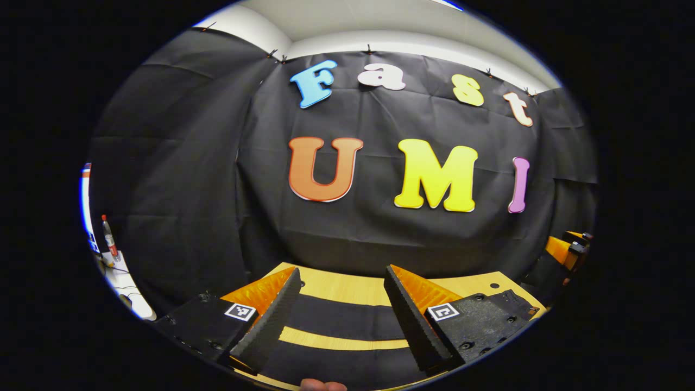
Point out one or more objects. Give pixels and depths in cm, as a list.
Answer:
- jeans [342, 320]: 34.3 cm
- table [336, 285]: 53.8 cm

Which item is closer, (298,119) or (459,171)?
(459,171)

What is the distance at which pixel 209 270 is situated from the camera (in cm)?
55.4

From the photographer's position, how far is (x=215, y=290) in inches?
21.46

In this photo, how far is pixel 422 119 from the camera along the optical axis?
61.7 cm

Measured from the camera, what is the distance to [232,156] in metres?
0.671

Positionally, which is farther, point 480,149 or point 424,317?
point 480,149

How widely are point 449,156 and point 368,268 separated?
0.612 metres

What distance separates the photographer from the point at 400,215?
622 millimetres

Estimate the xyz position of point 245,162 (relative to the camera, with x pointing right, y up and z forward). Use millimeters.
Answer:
(-463, 189, 685)

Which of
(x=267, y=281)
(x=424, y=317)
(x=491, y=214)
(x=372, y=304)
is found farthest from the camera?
(x=491, y=214)

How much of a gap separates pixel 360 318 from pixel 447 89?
111.6 centimetres

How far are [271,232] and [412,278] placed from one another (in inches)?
28.16

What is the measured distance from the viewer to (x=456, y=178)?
588 mm

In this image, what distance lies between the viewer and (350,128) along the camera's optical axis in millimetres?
663

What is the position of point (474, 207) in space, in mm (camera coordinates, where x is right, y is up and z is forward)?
(520, -37, 572)

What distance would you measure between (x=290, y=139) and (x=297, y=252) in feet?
1.828

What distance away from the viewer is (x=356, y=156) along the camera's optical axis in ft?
2.144
